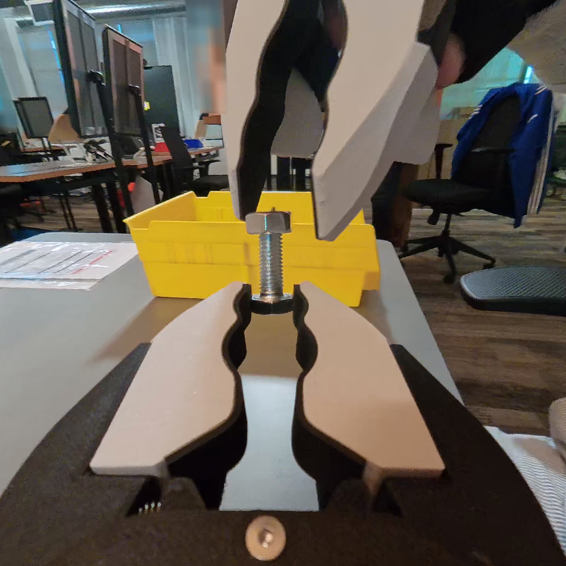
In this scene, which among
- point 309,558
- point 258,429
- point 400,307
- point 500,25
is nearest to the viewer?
point 309,558

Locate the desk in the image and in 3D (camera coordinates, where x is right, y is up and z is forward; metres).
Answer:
(2, 364), at (-0.270, -0.079, 0.307)

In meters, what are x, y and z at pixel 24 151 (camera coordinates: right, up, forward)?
(-2.791, 1.392, 3.633)

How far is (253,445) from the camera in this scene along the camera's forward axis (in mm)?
223

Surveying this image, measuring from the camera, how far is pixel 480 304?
0.360m

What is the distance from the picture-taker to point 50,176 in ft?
6.597

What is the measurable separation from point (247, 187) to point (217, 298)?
0.160 feet

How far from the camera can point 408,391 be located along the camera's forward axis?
0.079 m

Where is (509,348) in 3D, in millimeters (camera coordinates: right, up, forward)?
(1029, -308, 1551)

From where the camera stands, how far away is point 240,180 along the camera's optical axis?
13.3 cm

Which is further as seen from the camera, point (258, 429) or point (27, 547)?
point (258, 429)

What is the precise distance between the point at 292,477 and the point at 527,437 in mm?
278

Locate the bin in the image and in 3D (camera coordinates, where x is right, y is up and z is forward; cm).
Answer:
(201, 255), at (-9.7, 3.0, 39.5)

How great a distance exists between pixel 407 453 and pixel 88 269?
580mm

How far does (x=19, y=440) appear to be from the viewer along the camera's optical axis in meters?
0.224

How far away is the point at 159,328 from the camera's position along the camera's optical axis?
1.201 ft

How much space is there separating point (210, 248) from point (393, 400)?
33.7cm

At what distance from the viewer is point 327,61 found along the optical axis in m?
0.155

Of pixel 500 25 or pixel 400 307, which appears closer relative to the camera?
pixel 500 25
